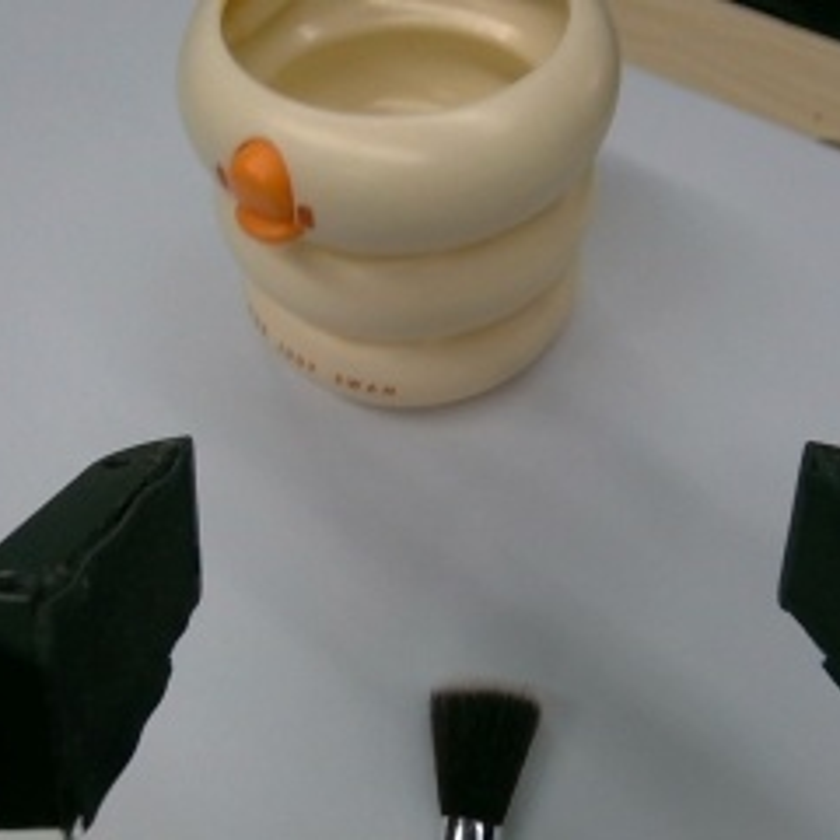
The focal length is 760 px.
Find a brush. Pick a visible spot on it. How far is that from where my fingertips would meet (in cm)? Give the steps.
Where the fingertips would meet: at (475, 464), depth ≈ 11.2 cm
Brush: at (481, 733), depth ≈ 16.9 cm
Ahead = object depth − fingertip depth = 16.9 − 11.2 = 5.7 cm
Right of the fingertips ≈ 0.6 cm
Down from the fingertips ≈ 6.3 cm
Distance = √(ahead² + right² + down²) = √(5.7² + 0.6² + 6.3²) = 8.5 cm
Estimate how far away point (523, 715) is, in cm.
17.2
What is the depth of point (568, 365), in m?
0.233
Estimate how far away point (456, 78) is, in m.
0.226
